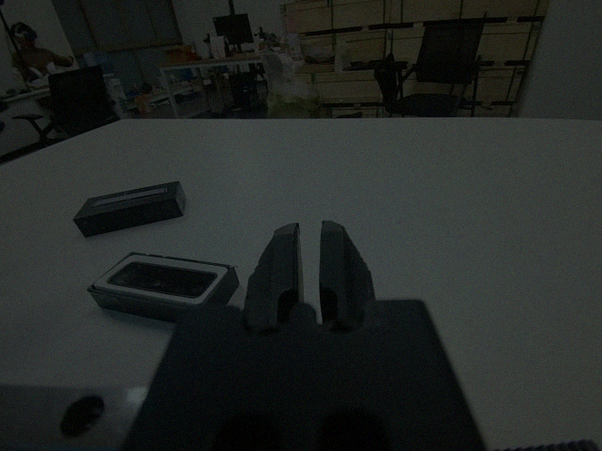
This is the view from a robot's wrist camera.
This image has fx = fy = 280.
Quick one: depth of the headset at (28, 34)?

2.65 meters

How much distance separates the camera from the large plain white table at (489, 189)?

0.34 meters

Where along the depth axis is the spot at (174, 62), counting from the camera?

3.17 meters

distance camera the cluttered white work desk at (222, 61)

2.84 meters

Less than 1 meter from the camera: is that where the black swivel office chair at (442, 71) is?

Nope

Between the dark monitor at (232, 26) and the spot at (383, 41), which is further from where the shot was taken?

The dark monitor at (232, 26)

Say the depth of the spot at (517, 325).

0.19 meters

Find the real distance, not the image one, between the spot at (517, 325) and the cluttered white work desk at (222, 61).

3.41 meters

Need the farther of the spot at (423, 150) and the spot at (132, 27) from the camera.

The spot at (132, 27)

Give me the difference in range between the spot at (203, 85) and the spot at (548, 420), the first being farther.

3.51 meters

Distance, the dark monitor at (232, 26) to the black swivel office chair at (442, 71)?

2.61 meters

